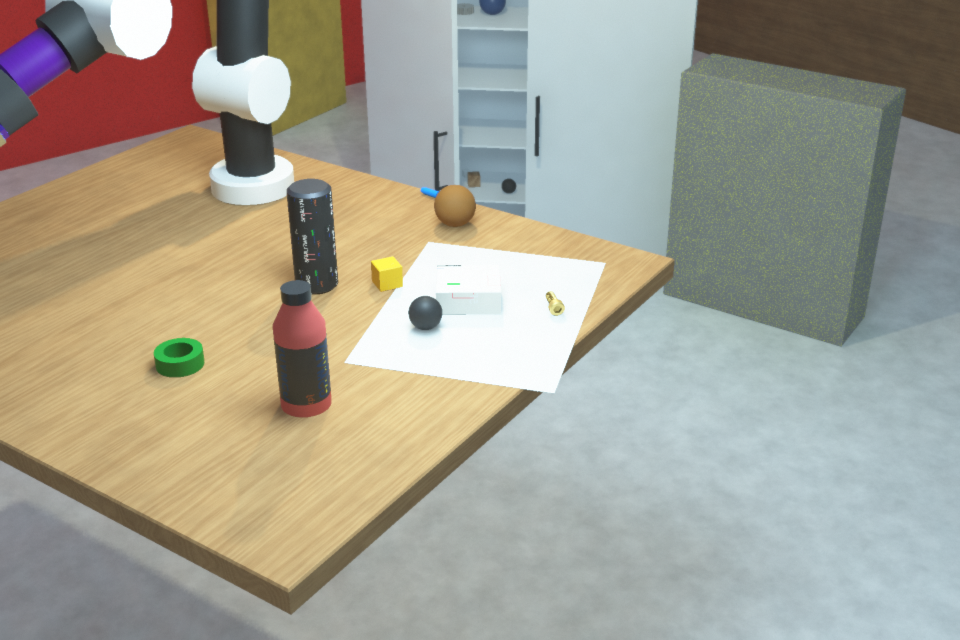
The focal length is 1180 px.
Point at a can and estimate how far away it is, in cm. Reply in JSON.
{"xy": [313, 234], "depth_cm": 140.1}
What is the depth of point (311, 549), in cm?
104.4
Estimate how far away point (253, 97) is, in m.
1.592
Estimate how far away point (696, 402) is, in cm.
255.7
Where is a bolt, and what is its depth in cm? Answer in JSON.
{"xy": [554, 304], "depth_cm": 138.7}
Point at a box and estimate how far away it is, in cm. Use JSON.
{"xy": [469, 289], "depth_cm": 138.9}
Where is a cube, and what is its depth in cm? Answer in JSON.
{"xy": [387, 274], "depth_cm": 144.1}
